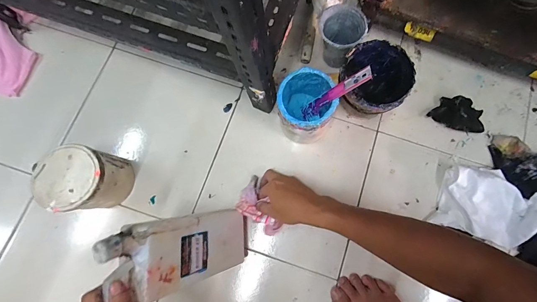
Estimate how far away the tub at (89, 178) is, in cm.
50.5
